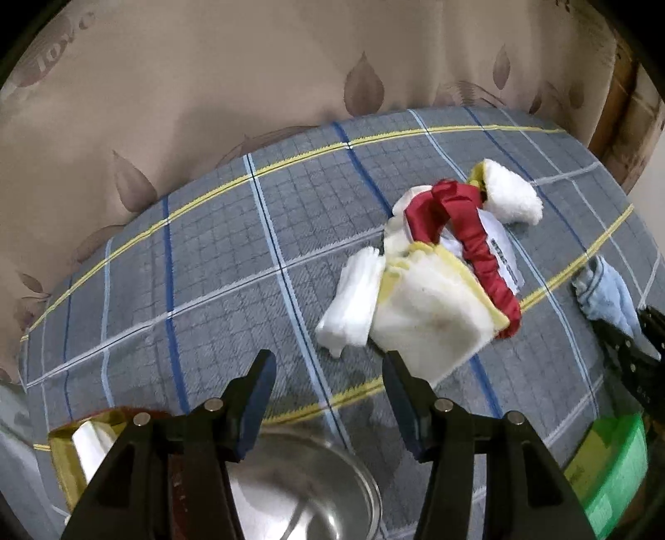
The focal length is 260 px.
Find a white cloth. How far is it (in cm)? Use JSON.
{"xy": [345, 323], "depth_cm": 13.2}
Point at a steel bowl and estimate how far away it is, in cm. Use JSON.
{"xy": [296, 486], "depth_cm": 12.3}
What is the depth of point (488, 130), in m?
0.254
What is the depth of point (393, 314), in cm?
14.0
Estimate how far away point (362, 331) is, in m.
0.132
